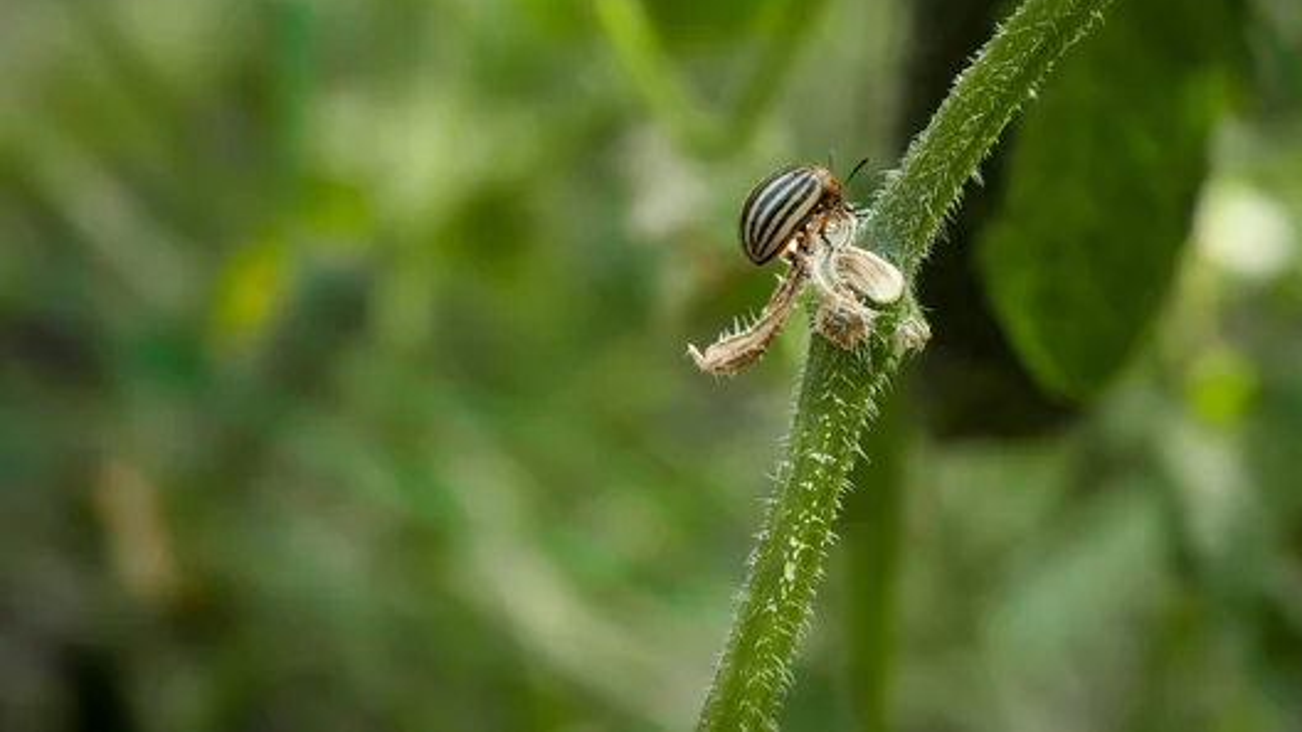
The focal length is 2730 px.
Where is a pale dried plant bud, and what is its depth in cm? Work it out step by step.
Pixel: (849, 284)
Edge pixels: (844, 218), (851, 348)
Size in the image = sqrt((851 - 844)^2 + (348 - 218)^2) = 130 px
True size: about 1.0 cm
Distance from the camera = focal length * true size / size in the image = 2730 * 1.0 / 130 = 21.0 cm
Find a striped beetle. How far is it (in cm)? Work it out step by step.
Pixel: (787, 208)
Edge pixels: (741, 247), (866, 158)
Size in the image = sqrt((866 - 741)^2 + (247 - 158)^2) = 153 px
True size: about 1.3 cm
Distance from the camera = focal length * true size / size in the image = 2730 * 1.3 / 153 = 23.2 cm
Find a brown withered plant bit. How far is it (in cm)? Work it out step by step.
Pixel: (755, 331)
Edge pixels: (711, 373), (807, 260)
Size in the image = sqrt((807 - 711)^2 + (373 - 260)^2) = 148 px
True size: about 1.2 cm
Distance from the camera = focal length * true size / size in the image = 2730 * 1.2 / 148 = 22.1 cm
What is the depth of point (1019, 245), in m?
0.270
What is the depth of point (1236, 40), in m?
0.277
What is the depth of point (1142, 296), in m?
0.273
